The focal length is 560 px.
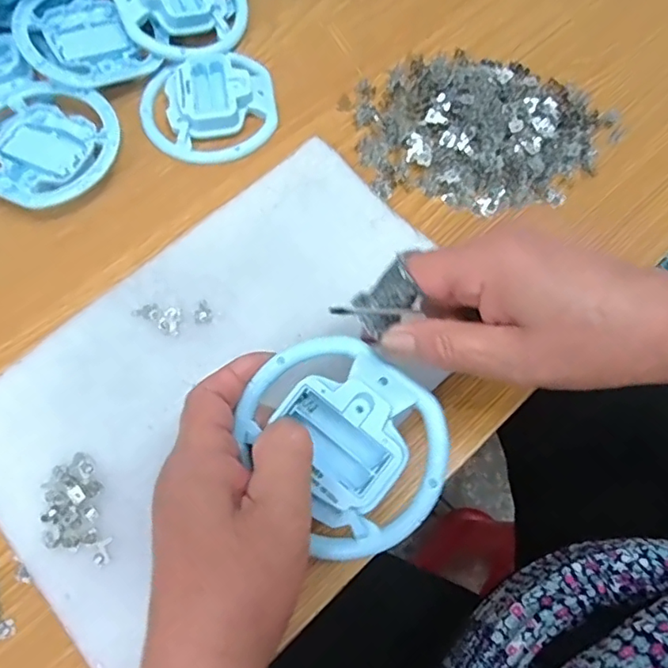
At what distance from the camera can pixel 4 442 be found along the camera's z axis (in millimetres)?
320

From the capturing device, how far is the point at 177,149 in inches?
16.02

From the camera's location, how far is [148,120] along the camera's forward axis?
41.6cm

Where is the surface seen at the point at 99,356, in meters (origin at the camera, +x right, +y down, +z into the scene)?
(-0.145, 0.014, 0.343)

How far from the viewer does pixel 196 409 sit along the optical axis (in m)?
0.255

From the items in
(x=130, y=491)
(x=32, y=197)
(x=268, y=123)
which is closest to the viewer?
(x=130, y=491)

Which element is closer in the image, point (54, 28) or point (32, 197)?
point (32, 197)

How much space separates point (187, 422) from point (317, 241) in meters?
0.161

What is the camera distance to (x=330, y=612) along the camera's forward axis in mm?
546

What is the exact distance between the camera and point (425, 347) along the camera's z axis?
0.831ft

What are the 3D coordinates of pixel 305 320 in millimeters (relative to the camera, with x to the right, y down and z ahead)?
(-18, -8, 353)

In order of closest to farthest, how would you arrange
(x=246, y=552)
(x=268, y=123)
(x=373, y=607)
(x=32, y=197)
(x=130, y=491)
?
(x=246, y=552) < (x=130, y=491) < (x=32, y=197) < (x=268, y=123) < (x=373, y=607)

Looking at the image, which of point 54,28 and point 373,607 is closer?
point 54,28

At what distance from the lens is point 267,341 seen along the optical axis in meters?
0.349

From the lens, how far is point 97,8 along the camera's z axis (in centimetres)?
43.9

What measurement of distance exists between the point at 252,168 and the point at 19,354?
196 mm

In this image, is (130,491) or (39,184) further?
(39,184)

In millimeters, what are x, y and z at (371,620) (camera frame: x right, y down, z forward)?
(37, 285, 553)

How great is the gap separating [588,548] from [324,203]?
0.306 meters

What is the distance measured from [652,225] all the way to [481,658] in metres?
0.315

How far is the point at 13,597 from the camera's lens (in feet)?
0.993

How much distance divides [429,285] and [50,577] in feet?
0.811

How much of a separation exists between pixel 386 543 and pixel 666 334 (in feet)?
0.495
